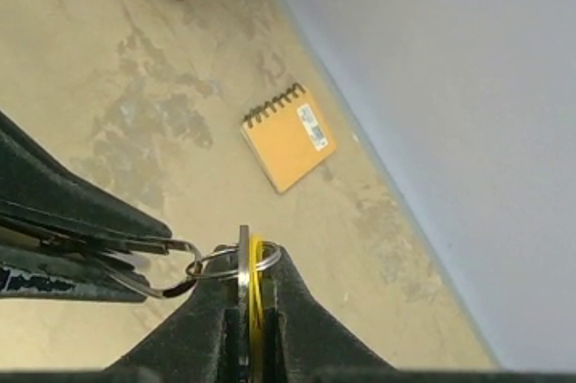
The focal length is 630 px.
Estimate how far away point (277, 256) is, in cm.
13.3
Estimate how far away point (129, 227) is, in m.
0.137
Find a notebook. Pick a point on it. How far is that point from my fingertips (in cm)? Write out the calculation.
Where the fingertips would meet: at (252, 255), depth: about 15.0 cm
Notebook: at (290, 135), depth: about 65.8 cm
Forward = object depth - fingertip depth = 65.8 - 15.0 = 50.8 cm
Right of the fingertips: about 3.6 cm
Down from the fingertips: about -7.0 cm
Distance = sqrt(forward^2 + right^2 + down^2) = sqrt(50.8^2 + 3.6^2 + (-7.0)^2) = 51.4 cm
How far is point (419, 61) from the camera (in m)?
0.677
